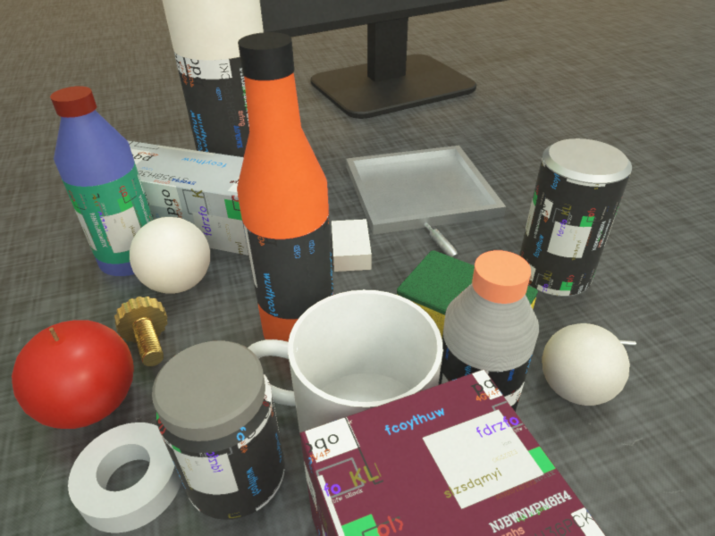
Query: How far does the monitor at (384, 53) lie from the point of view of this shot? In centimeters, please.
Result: 80.9cm
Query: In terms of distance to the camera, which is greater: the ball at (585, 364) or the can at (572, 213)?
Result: the can
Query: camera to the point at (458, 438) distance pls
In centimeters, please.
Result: 26.4cm
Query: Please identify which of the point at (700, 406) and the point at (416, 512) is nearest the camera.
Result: the point at (416, 512)
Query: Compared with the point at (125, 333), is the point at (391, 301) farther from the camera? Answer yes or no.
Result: no
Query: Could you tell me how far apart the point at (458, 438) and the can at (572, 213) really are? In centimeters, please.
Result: 22.8cm
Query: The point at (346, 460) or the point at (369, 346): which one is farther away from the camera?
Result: the point at (369, 346)
